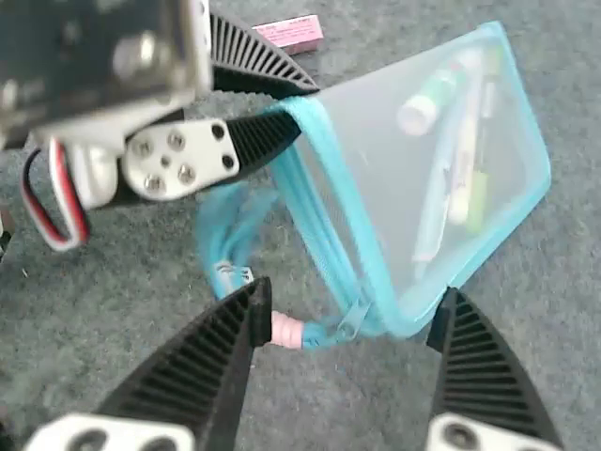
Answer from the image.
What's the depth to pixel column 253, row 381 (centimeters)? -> The camera is 26 cm from pixel column 253, row 381.
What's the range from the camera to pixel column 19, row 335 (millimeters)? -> That's 239 mm.
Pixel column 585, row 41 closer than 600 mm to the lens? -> Yes
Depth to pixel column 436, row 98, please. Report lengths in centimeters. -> Estimated at 28 cm.
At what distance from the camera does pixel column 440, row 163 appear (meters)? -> Around 0.28 m.
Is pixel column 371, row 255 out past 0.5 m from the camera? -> No
